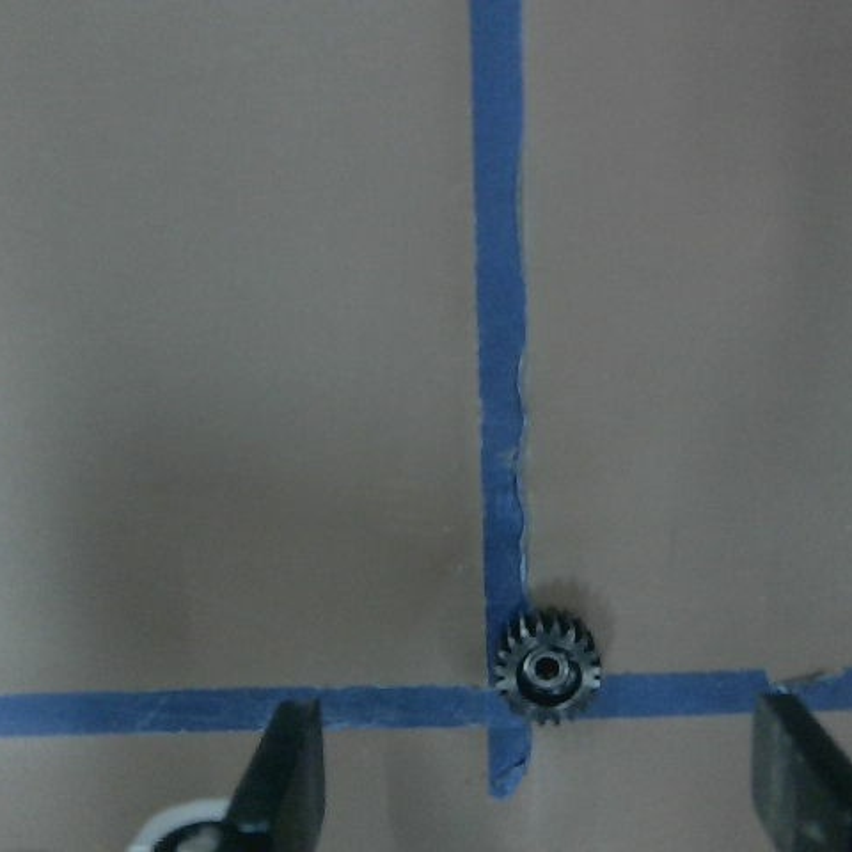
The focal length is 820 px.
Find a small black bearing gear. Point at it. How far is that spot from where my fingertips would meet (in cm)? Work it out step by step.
Where the fingertips would meet: at (533, 724), depth ≈ 16.0 cm
Small black bearing gear: at (549, 675), depth ≈ 17.1 cm
Forward = object depth - fingertip depth = 17.1 - 16.0 = 1.1 cm
Right of the fingertips ≈ 0.4 cm
Down from the fingertips ≈ -0.6 cm
Total distance = sqrt(forward^2 + right^2 + down^2) = sqrt(1.1^2 + 0.4^2 + (-0.6)^2) = 1.3 cm
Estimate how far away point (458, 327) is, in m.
0.166
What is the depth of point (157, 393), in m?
0.169
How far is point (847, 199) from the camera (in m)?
0.161
